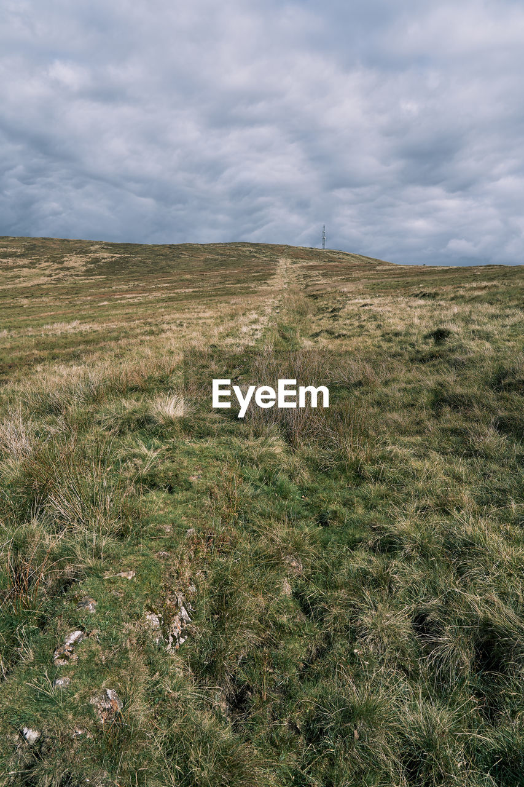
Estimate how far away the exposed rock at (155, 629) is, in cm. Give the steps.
Edge pixels: (152, 612), (156, 643)
Actual size: about 29.0 cm
Apparent size = sqrt((156 - 152)^2 + (643 - 612)^2) = 31 px
Focal length: about 340 px
Depth = focal length * actual size / apparent size = 340 * 29.0 / 31 = 318.1 cm
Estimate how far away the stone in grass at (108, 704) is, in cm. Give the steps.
Edge pixels: (96, 695), (111, 719)
Actual size: about 21.1 cm
Apparent size = sqrt((111 - 96)^2 + (719 - 695)^2) = 28 px
Depth = focal length * actual size / apparent size = 340 * 21.1 / 28 = 256.2 cm
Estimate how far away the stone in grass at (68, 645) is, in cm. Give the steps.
Edge pixels: (82, 631), (56, 665)
Actual size: about 35.7 cm
Apparent size = sqrt((82 - 56)^2 + (665 - 631)^2) = 43 px
Depth = focal length * actual size / apparent size = 340 * 35.7 / 43 = 282.3 cm
